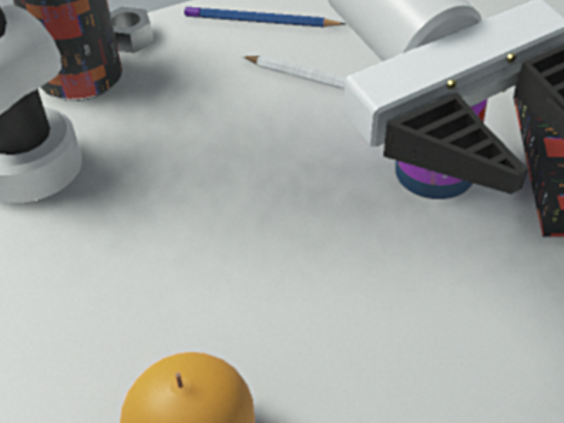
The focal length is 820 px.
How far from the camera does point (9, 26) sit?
1.758 feet

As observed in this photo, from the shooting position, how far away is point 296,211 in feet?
1.901

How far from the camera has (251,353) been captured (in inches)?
19.73

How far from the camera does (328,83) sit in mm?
671

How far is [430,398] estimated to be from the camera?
0.472m

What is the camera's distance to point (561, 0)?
756 mm

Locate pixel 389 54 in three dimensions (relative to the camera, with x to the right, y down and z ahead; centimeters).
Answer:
(4.9, -7.2, 36.8)

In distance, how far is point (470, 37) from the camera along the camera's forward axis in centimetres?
35.8

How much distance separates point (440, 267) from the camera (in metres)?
0.538

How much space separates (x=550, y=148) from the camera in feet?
1.873
